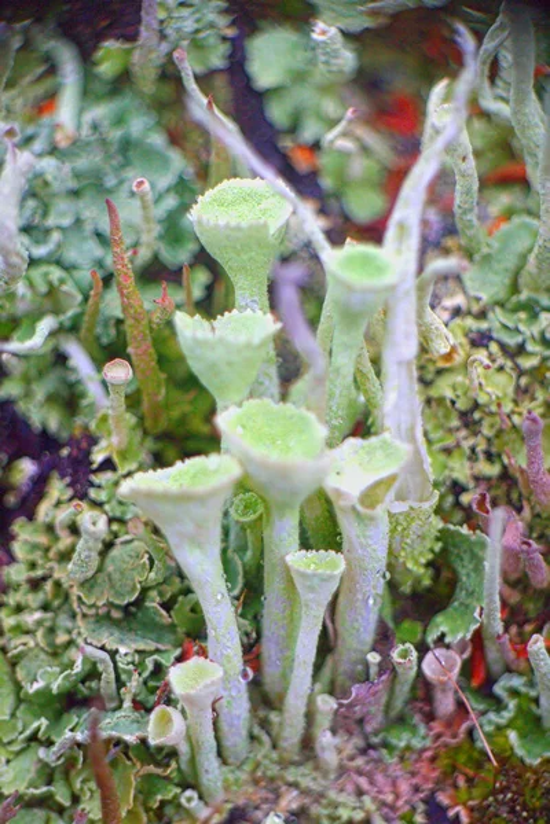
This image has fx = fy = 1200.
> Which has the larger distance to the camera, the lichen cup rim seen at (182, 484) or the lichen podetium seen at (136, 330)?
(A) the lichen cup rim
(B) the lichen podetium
(B) the lichen podetium
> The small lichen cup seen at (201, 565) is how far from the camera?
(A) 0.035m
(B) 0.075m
(B) 0.075m
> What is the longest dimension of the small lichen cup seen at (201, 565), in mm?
18mm
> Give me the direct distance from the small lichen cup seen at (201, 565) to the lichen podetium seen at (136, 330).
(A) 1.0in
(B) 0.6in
(A) 1.0in
